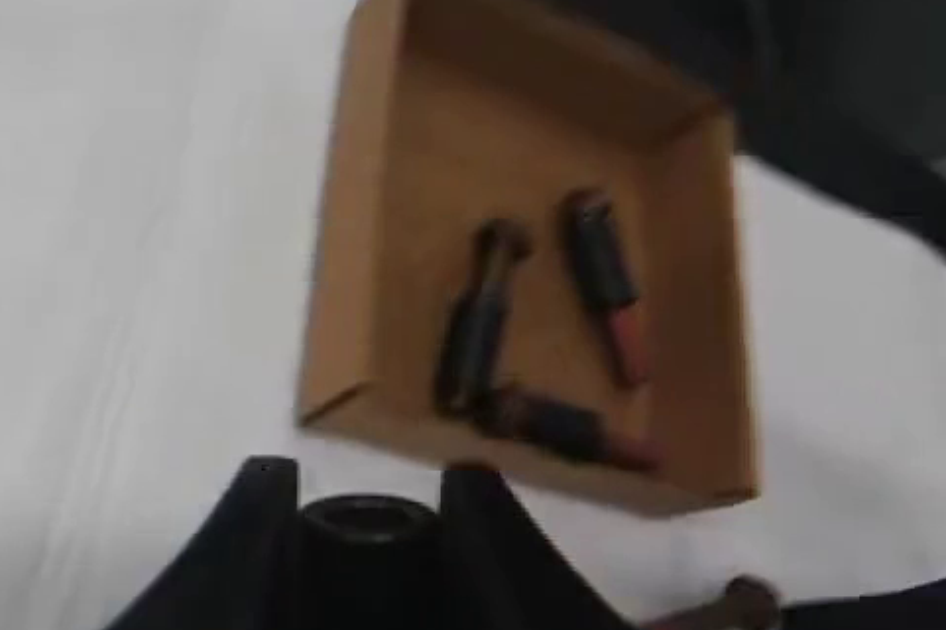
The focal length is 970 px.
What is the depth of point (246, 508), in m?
0.100
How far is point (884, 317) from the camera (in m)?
0.462
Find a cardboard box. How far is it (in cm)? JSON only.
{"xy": [347, 193], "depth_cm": 30.1}
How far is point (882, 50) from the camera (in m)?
0.890
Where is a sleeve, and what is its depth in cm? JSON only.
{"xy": [364, 629], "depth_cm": 10.4}
